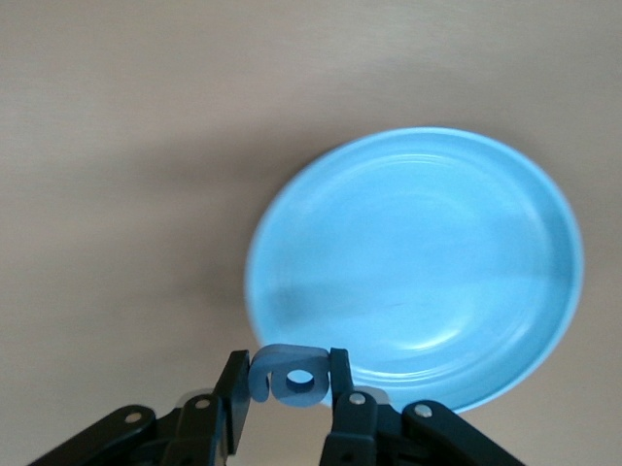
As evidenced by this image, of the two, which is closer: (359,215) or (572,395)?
(359,215)

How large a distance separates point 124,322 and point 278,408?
0.13 meters

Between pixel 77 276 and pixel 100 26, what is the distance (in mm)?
159

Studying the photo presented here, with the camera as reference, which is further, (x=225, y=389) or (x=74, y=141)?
(x=74, y=141)

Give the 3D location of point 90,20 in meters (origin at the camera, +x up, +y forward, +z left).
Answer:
(0.118, 0.205, 0.122)

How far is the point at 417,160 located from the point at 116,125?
17.9cm

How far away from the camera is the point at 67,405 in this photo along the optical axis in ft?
0.96

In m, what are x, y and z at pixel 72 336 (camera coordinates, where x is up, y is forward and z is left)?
(-0.075, 0.273, 0.176)

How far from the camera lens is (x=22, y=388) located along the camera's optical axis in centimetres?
29.0

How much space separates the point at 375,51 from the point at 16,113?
0.21 m

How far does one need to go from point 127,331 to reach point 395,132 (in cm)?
22.8

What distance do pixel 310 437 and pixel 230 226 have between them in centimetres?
18.3

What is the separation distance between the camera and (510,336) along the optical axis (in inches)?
9.72

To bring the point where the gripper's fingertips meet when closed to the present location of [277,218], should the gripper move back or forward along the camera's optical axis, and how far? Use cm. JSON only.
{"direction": "forward", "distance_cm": 5.4}

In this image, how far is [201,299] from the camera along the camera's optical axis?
0.26m

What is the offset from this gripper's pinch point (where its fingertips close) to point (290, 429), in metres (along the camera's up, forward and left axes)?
(-0.094, 0.131, 0.007)

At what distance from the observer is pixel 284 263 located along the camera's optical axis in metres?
0.24

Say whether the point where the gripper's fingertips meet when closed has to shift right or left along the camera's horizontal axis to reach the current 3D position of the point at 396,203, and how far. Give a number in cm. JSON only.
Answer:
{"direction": "right", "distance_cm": 6.1}

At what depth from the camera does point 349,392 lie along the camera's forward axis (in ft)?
0.40

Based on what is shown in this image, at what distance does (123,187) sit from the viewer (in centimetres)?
23.5

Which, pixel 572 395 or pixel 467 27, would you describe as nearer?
pixel 467 27

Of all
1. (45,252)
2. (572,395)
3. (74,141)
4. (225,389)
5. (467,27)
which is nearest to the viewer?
(225,389)

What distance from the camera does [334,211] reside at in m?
0.23

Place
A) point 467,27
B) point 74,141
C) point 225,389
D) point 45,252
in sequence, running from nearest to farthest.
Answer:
1. point 225,389
2. point 467,27
3. point 74,141
4. point 45,252

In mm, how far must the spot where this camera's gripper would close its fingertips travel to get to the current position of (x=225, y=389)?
42

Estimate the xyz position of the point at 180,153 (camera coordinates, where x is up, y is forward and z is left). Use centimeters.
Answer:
(4.9, 22.7, 8.1)

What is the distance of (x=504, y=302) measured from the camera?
0.24 m
